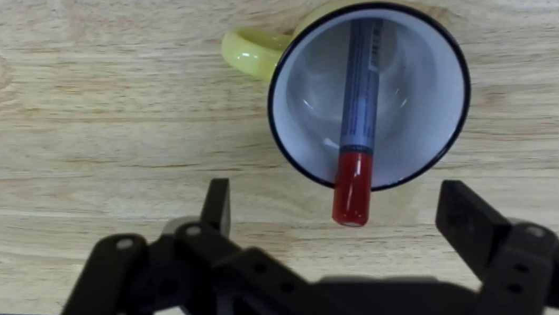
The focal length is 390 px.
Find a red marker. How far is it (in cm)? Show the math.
Position in the image: (359, 119)
Edge pixels: (342, 122), (375, 125)
Apparent size = sqrt((375 - 342)^2 + (125 - 122)^2) = 33 px
Real size ≈ 1.7 cm
Distance = focal length * real size / apparent size = 390 * 1.7 / 33 = 20.1 cm
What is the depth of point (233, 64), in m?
0.204
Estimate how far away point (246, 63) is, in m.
0.199
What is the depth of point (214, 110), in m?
0.289
